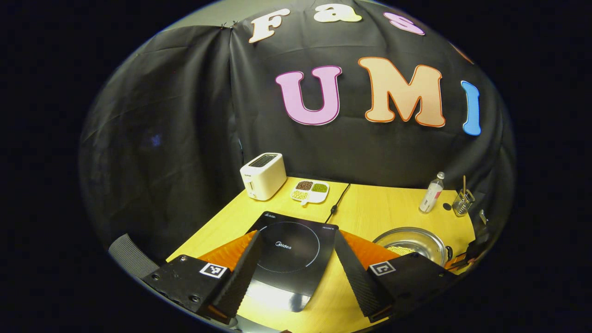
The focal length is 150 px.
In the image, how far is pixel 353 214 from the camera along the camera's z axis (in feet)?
1.559

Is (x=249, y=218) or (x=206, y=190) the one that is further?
(x=206, y=190)

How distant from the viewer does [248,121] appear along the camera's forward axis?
2.229 feet

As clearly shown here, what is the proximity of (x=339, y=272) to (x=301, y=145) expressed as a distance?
554mm

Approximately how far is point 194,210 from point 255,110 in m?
0.620

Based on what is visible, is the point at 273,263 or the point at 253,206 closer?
the point at 273,263

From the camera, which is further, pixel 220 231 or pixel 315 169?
pixel 315 169

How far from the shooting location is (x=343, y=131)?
52.7 centimetres

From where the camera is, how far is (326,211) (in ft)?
1.666

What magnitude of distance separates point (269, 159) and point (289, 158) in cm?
12.0

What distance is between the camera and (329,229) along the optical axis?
380mm

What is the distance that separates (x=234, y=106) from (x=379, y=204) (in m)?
0.858

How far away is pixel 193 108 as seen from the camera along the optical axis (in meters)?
0.489

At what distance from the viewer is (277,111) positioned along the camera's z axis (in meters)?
0.604

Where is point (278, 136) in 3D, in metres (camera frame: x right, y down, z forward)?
(-0.085, -0.178, 0.657)

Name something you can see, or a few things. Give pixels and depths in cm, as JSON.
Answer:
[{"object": "glossy black induction cooktop", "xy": [292, 249], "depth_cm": 33.1}]

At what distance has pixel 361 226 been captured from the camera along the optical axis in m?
0.418

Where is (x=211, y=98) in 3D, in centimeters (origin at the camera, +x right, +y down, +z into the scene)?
(-42.2, -39.9, 55.5)
